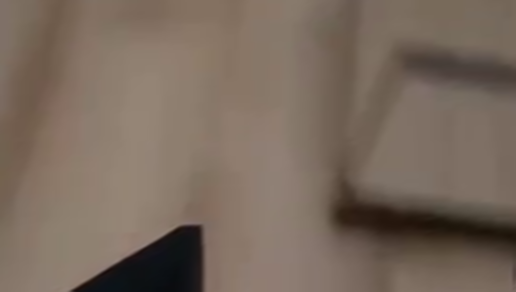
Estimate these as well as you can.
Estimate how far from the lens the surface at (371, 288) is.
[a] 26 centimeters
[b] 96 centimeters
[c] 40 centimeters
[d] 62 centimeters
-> c
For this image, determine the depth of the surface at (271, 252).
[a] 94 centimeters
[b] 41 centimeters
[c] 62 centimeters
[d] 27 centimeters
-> b
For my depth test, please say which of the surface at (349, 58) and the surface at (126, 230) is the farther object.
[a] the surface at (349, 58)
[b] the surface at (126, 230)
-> a
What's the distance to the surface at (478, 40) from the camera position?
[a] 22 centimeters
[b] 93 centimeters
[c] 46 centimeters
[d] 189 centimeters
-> c
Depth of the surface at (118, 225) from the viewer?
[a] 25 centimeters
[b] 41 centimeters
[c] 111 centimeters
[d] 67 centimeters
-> b
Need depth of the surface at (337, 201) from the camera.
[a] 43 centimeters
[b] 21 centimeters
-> a
